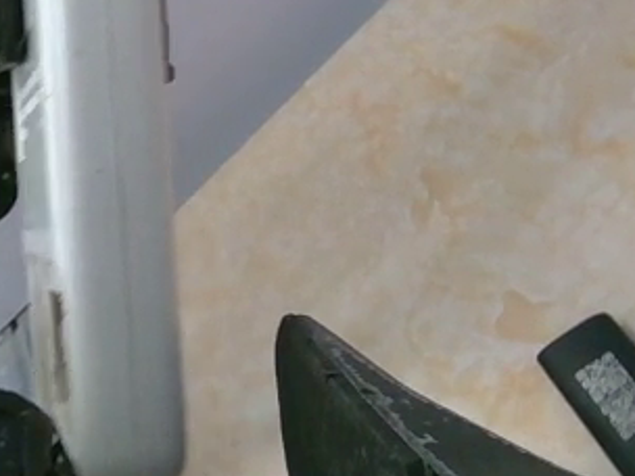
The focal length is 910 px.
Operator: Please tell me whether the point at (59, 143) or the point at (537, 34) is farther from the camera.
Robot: point at (537, 34)
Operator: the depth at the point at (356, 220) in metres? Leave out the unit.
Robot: 0.626
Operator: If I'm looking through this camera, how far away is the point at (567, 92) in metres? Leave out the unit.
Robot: 0.580
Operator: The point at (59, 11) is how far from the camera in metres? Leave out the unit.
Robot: 0.111
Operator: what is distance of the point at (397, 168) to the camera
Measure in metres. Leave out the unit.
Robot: 0.633
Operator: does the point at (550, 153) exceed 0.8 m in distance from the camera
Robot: No
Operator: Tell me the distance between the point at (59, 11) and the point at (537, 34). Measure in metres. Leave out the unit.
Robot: 0.552
